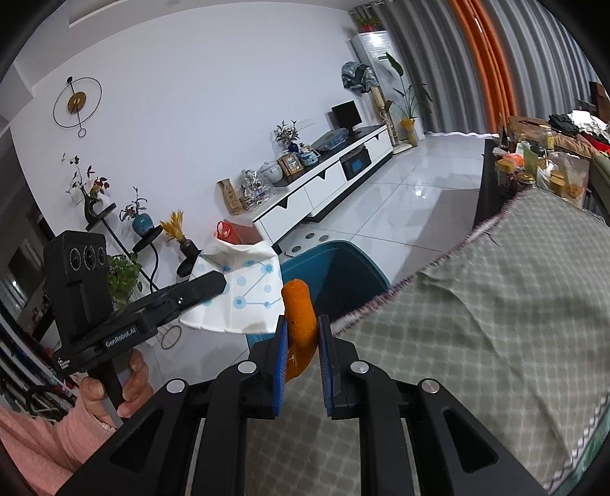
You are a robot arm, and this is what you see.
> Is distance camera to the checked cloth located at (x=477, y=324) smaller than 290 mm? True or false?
true
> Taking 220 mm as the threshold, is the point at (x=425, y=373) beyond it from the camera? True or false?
false
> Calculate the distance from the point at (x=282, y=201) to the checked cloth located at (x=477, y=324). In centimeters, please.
159.4 cm
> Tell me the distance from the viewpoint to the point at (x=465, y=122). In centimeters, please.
216.8 cm
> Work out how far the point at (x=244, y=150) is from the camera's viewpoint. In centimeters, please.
167.3 cm
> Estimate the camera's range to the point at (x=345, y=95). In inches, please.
88.0 in
